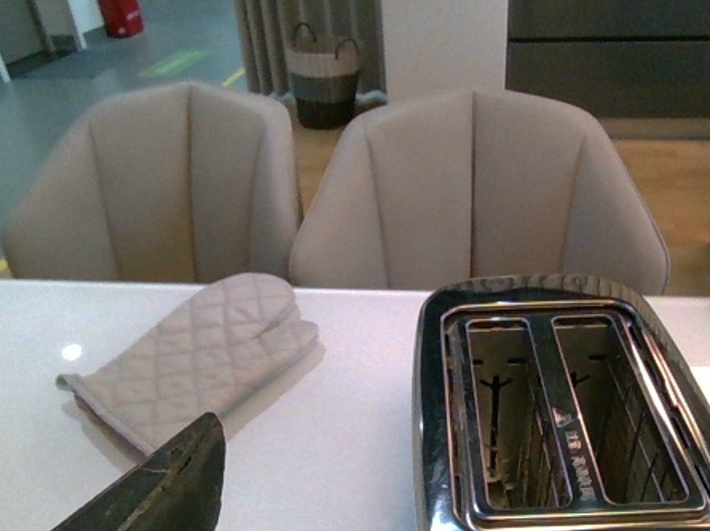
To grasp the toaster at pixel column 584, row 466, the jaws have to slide right.
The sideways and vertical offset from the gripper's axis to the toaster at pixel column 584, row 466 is 62 mm right and 146 mm down.
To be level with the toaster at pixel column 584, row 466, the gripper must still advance 140 mm.
